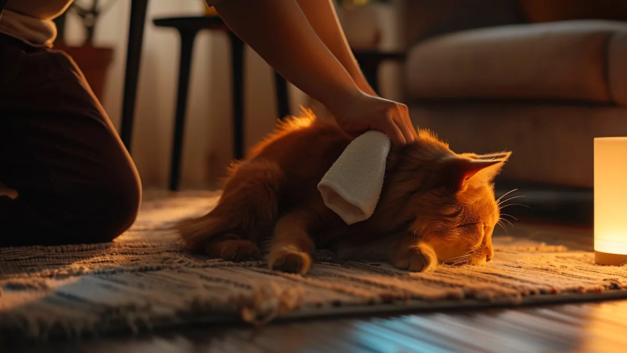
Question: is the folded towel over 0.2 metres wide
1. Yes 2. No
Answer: 2. No

